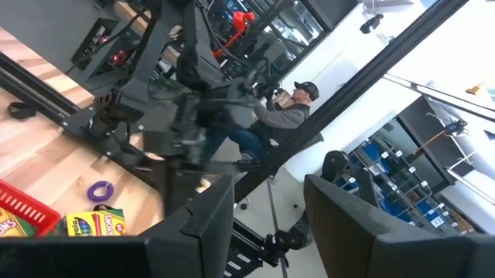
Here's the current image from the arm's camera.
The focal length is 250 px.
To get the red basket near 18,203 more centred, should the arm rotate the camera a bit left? yes
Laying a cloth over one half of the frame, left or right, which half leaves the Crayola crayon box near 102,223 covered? left
